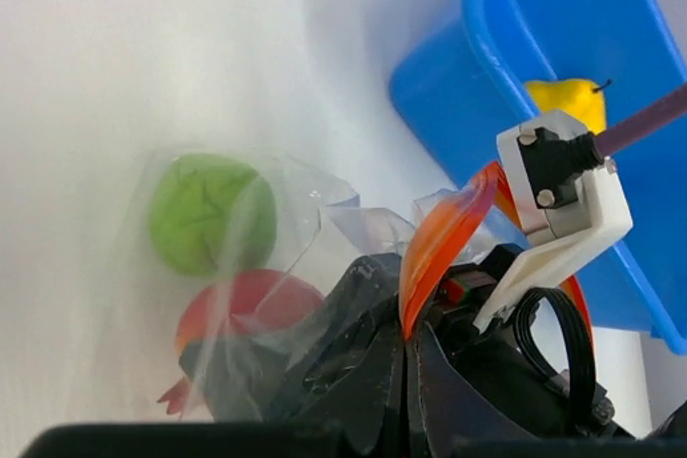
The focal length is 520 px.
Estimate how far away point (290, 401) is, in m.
0.170
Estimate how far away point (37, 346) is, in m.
0.253
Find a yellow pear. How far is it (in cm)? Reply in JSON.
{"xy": [579, 97], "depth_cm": 48.5}
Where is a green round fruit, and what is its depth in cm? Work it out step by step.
Pixel: (213, 200)
Edge pixels: (149, 214), (276, 214)
Size in the image = 276 − 149 = 127 px
Physical size ≈ 7.4 cm
Depth = focal length × physical size ÷ size in the image = 520 × 7.4 ÷ 127 = 30.3 cm
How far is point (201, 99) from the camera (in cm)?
32.7
